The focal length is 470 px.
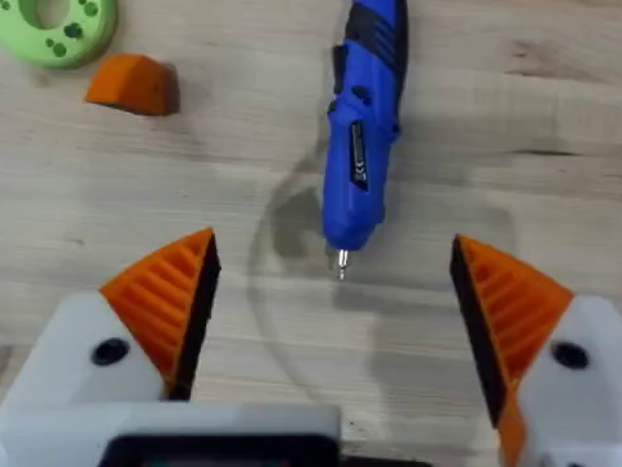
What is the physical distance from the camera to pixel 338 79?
0.344 metres

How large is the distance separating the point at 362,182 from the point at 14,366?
338mm

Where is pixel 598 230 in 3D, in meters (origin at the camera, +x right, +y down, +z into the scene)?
(0.236, -0.003, 0.380)

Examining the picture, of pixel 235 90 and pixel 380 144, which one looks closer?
pixel 380 144

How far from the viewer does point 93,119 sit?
0.384 m

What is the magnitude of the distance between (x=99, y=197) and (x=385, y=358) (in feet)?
0.894

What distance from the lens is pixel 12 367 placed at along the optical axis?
42.0 cm

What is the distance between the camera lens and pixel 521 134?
0.371m

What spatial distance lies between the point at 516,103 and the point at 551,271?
14.2 cm

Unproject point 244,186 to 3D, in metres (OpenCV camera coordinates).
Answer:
(-0.054, -0.039, 0.387)

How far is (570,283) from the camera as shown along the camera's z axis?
388 millimetres

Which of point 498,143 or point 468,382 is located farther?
point 468,382

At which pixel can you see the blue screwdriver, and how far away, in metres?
[359,130], 0.334 metres

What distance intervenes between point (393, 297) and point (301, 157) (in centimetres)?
13.9

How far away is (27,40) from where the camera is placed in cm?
35.8

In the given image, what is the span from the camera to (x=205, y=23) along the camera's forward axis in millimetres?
369

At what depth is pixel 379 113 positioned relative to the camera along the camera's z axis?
1.100ft
